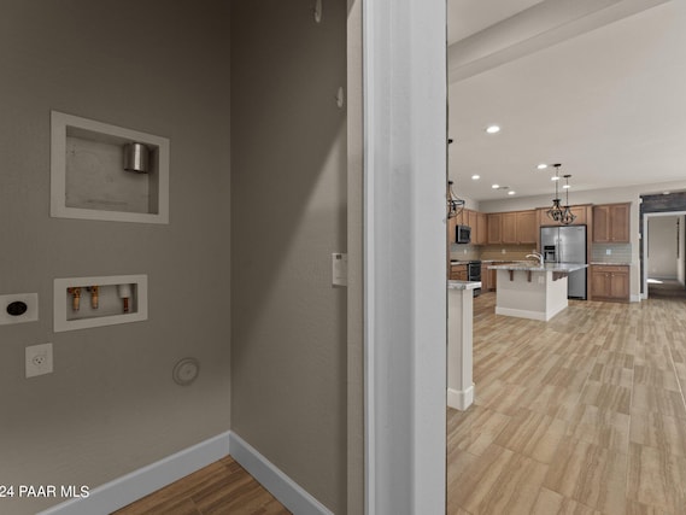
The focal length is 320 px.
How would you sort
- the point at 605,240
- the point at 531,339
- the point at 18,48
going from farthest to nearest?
1. the point at 605,240
2. the point at 531,339
3. the point at 18,48

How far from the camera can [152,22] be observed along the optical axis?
156 cm

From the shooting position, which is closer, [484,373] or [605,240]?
[484,373]

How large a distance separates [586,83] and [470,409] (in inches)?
114

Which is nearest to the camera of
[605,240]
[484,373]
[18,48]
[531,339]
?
[18,48]

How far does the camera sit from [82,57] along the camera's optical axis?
1377mm

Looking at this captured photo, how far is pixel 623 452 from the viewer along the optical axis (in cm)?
179

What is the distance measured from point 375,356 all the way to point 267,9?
1.64 metres

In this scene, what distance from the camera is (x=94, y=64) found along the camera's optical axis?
140 centimetres

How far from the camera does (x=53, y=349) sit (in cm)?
133

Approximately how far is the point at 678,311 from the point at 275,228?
25.8 feet

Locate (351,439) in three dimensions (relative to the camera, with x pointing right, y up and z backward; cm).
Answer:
(3, -52, -93)

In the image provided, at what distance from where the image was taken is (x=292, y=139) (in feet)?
4.51

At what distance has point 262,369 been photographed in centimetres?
158

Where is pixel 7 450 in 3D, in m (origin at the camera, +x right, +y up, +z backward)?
(-1.24, -0.71, -1.25)

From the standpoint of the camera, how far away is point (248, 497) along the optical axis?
1497mm

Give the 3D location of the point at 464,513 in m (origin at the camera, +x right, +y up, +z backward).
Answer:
(0.55, -1.15, -1.44)

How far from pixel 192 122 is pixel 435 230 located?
1.45 metres

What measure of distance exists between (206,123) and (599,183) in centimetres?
810

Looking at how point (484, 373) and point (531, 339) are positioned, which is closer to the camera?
point (484, 373)

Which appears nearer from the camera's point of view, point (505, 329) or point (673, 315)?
point (505, 329)

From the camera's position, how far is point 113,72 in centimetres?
145

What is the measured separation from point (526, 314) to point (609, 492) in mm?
4207
